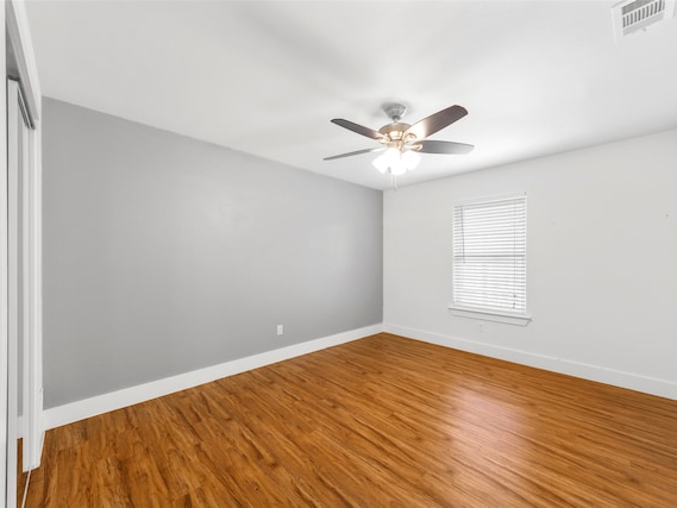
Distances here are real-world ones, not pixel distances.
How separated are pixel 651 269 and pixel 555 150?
1502mm

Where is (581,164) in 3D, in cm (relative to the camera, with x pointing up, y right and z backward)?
(97, 265, -316)

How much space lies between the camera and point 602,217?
3.03 meters

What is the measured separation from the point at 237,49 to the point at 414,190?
353 centimetres

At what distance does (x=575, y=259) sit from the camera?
10.5ft

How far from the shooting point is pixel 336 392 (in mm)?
2902

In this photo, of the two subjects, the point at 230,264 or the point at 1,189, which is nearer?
the point at 1,189

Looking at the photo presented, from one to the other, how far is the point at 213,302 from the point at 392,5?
9.72 feet

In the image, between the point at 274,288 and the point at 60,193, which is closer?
the point at 60,193

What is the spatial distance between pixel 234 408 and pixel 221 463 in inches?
27.4

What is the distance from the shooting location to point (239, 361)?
3.39 meters

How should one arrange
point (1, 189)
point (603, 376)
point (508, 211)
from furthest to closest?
point (508, 211)
point (603, 376)
point (1, 189)

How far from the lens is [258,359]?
3.55 m

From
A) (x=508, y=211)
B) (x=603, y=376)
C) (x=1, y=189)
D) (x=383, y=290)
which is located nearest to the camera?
(x=1, y=189)

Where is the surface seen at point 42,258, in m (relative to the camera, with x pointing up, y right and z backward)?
(-0.04, -2.23, -2.29)

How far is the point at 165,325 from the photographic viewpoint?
2901 mm

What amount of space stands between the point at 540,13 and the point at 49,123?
3340 mm

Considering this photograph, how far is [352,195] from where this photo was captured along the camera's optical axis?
4.72 metres

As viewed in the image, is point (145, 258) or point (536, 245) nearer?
point (145, 258)

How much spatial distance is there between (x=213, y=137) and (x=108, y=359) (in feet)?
7.38

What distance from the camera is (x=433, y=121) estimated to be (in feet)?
6.21

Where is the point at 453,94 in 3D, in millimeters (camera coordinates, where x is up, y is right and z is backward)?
(1166, 847, -2143)

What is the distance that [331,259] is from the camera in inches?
173
